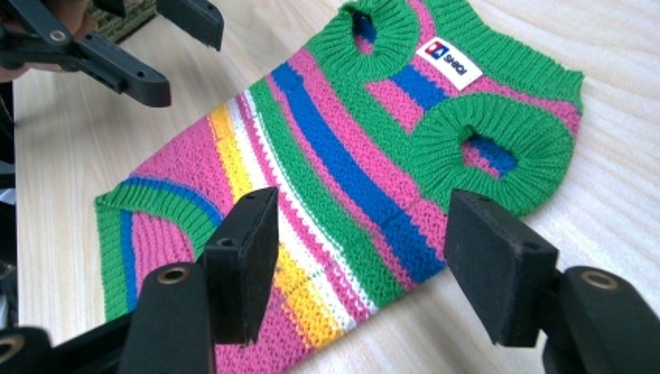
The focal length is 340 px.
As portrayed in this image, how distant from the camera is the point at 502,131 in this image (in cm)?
14.9

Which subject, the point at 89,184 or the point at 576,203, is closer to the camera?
the point at 576,203

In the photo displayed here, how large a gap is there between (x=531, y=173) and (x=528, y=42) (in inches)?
3.24

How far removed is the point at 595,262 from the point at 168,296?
146 mm

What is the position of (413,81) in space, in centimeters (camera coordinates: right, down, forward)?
(4.5, -5.6, 18.0)

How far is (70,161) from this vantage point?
10.76 inches

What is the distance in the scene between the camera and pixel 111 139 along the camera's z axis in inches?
10.51

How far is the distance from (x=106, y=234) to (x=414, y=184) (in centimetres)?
19.5

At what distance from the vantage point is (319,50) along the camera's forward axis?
20.6cm

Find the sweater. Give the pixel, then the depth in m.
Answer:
[335,156], 0.177 m

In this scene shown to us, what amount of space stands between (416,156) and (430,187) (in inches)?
0.70

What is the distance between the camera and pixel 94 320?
7.77 inches

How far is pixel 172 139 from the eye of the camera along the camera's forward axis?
242 millimetres

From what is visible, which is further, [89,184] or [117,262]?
[89,184]

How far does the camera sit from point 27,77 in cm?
36.5

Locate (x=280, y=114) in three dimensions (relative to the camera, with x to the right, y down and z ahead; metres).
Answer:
(-0.029, -0.043, 0.202)

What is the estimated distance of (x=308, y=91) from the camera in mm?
198

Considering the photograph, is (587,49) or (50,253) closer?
(587,49)
